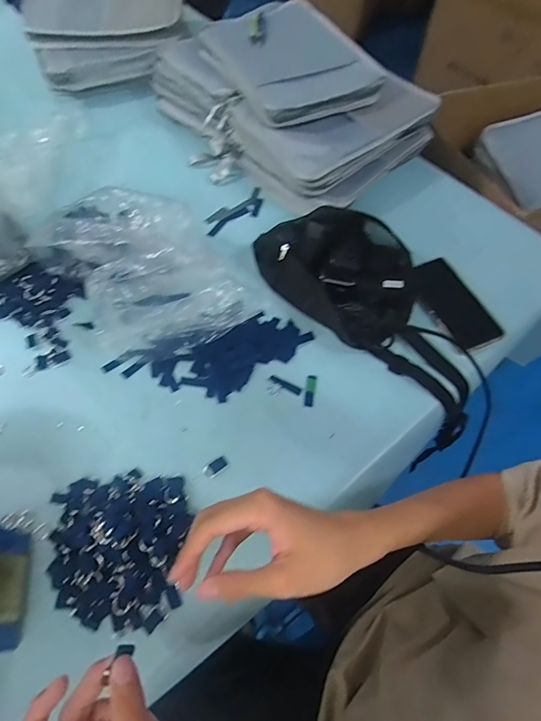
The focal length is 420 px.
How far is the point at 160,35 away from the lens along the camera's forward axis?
2.780 feet

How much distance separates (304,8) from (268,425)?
79.4 centimetres

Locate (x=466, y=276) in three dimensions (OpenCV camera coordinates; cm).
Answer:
(41.2, -17.8, 88.9)

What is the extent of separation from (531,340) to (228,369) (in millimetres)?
704

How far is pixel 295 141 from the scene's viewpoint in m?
0.70

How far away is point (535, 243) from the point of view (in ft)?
2.36

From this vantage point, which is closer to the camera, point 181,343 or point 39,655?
point 39,655

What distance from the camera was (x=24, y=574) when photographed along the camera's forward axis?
45.7 cm

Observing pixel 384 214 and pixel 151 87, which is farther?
pixel 384 214

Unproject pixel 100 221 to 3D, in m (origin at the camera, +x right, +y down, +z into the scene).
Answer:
(-0.234, -0.191, 0.579)

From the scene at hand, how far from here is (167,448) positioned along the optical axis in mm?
538

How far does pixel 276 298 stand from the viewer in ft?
2.14

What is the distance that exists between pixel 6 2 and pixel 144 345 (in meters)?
1.16

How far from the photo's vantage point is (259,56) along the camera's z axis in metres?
0.80

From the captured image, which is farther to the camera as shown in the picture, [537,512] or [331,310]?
[331,310]

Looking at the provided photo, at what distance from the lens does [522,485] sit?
1.403 ft

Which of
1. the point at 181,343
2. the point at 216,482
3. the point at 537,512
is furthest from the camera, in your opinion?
the point at 181,343

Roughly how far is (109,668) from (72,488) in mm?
260

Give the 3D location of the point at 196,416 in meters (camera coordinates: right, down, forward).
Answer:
(-0.097, 0.073, 0.556)

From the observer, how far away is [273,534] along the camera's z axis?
12.67 inches

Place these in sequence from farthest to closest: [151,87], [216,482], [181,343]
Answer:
[151,87] > [181,343] > [216,482]

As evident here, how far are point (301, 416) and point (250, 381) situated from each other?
8.6 cm

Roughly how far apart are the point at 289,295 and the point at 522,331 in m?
0.57
